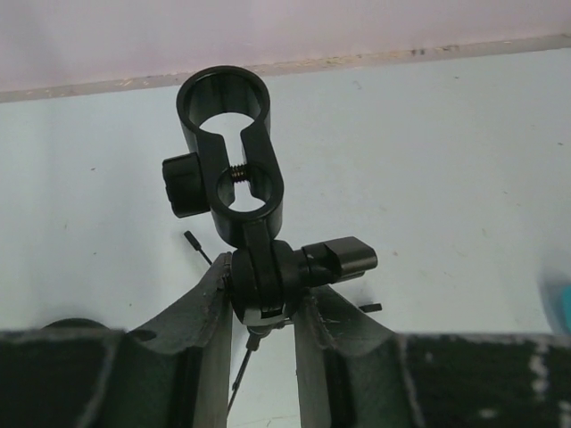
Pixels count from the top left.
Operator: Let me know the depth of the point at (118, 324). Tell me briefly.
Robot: From where the picture was taken, the point at (118, 324) is about 15.2 in away.
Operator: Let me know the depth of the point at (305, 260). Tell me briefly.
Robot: From where the picture was taken, the point at (305, 260) is about 4.4 in away.
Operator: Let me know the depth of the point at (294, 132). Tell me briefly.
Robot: From where the picture was taken, the point at (294, 132) is about 18.4 in away.
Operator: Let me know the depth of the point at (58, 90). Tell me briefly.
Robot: From where the picture was taken, the point at (58, 90) is about 18.9 in away.
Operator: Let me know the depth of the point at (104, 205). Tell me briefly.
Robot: From where the picture was taken, the point at (104, 205) is about 16.8 in away.
